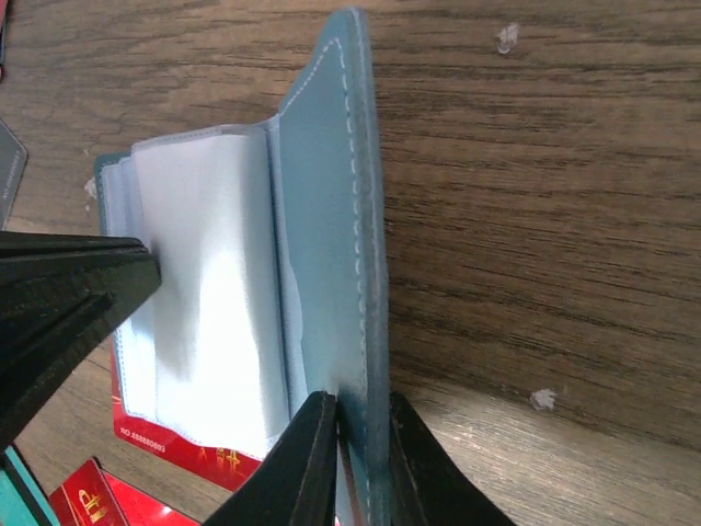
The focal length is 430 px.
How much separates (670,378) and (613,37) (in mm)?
74

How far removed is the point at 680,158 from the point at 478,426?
77 millimetres

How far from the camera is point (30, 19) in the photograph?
181 mm

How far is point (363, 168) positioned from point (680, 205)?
0.222ft

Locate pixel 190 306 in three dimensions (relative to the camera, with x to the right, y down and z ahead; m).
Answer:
(-0.050, 0.014, 0.134)

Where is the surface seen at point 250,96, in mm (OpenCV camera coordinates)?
(-31, -52, 133)

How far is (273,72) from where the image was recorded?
0.422 feet

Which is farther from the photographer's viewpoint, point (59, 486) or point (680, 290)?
point (59, 486)

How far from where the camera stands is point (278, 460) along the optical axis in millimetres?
63

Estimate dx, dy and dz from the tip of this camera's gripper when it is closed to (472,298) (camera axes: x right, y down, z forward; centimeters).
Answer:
(3.0, -2.5, 1.4)

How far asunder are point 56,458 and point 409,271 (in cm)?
21.2

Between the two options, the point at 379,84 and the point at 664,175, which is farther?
the point at 379,84

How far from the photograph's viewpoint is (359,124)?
0.232ft

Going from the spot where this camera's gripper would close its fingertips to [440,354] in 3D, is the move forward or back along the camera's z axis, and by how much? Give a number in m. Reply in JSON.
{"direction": "forward", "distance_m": 0.019}

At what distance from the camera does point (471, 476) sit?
114 millimetres

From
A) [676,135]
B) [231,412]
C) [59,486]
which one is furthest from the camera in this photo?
[59,486]

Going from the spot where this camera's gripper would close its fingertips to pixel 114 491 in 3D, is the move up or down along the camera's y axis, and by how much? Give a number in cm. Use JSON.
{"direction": "down", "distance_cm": 6.9}

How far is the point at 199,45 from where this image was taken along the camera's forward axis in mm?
140

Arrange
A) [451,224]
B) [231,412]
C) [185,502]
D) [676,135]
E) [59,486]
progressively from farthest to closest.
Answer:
[59,486]
[185,502]
[231,412]
[451,224]
[676,135]

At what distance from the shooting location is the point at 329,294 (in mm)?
97

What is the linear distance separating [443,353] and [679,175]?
0.07m

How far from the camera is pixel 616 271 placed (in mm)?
94

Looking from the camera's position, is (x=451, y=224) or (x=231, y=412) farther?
(x=231, y=412)

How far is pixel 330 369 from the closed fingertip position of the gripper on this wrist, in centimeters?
1.2

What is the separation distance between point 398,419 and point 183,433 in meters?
0.10

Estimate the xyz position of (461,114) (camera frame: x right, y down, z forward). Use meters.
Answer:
(0.028, -0.037, 0.105)

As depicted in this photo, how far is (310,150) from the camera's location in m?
0.10
